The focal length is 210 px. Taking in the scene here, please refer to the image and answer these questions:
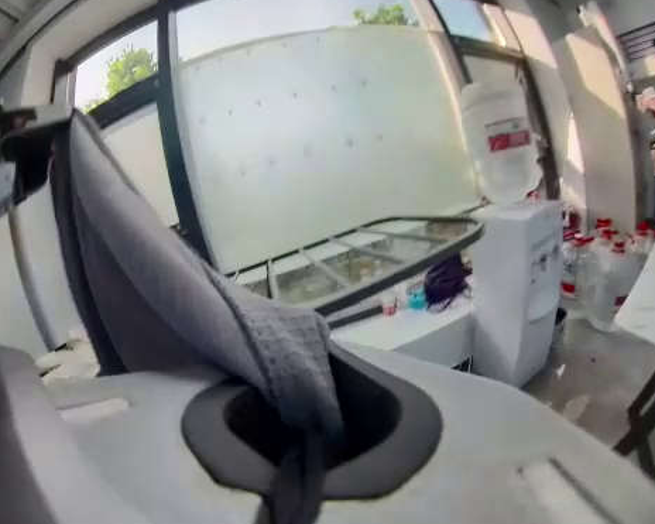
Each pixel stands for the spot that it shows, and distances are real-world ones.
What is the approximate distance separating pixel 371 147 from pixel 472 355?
4.083 feet

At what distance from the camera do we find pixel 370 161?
104.1cm

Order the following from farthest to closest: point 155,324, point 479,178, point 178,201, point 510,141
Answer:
point 178,201 → point 479,178 → point 510,141 → point 155,324

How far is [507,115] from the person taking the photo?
501 mm

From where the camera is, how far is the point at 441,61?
955 mm

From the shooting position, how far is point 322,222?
1.069 m

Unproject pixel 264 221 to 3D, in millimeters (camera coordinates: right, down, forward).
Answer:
(-312, -200, 1018)

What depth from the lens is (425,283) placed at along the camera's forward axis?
1127 mm

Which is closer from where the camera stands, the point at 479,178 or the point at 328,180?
the point at 479,178

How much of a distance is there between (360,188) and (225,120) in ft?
2.581

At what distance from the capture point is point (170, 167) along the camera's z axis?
2.595 feet

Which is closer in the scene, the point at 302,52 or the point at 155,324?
the point at 155,324

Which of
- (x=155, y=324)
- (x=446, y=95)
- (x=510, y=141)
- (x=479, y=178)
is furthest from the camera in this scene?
(x=446, y=95)

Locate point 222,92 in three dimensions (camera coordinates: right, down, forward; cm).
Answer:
(-54.4, -85.8, 82.3)

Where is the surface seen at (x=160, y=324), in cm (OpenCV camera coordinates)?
(-6.9, 2.8, 7.5)

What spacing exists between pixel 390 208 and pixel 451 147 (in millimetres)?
587

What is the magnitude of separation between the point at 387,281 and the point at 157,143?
4.180 feet

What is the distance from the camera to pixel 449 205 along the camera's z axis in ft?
3.879

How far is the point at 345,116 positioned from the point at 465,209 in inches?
36.95

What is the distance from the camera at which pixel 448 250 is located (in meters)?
0.309

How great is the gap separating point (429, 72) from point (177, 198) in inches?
64.19

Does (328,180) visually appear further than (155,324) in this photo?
Yes

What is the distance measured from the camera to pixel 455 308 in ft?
3.291
